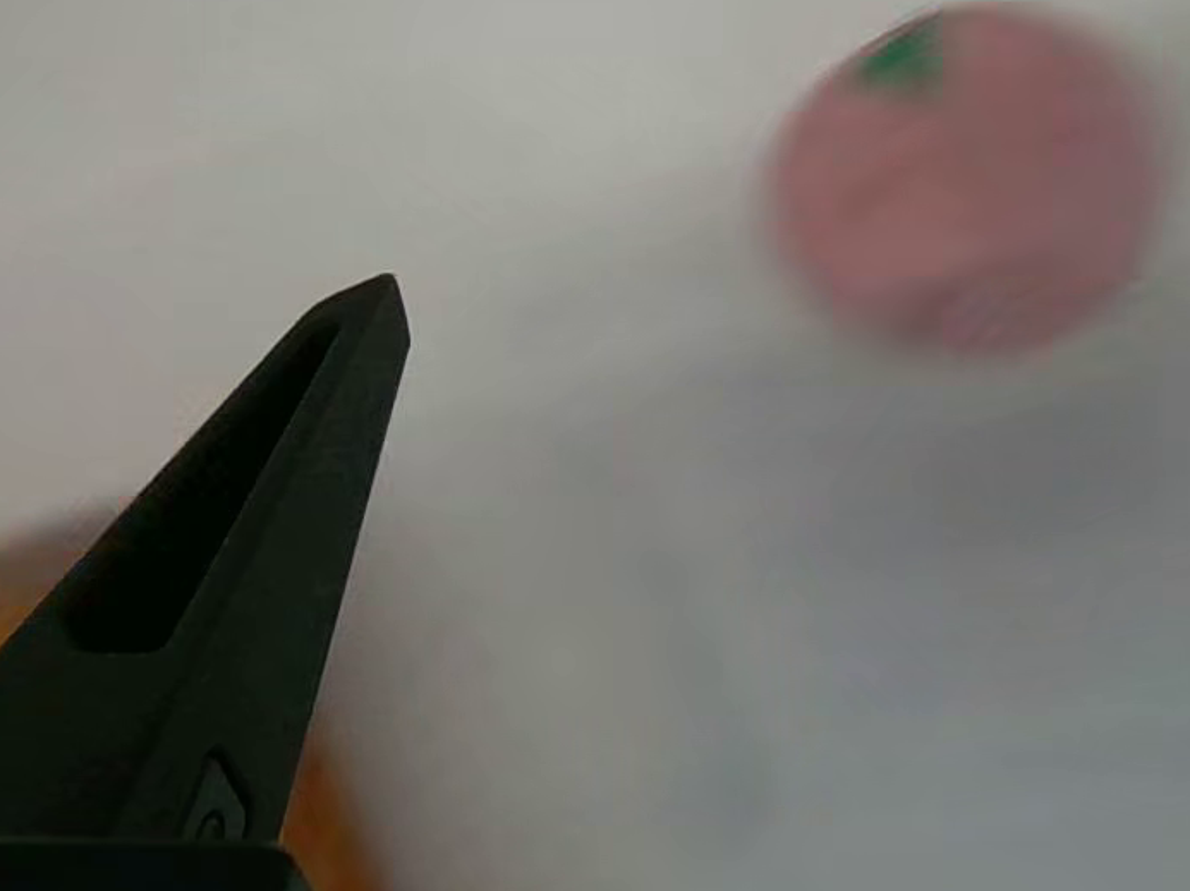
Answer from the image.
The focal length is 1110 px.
The distance between the lens and the peach at x=965, y=177 is 25.1 centimeters.
The peach at x=965, y=177 is roughly 8.7 centimeters across.
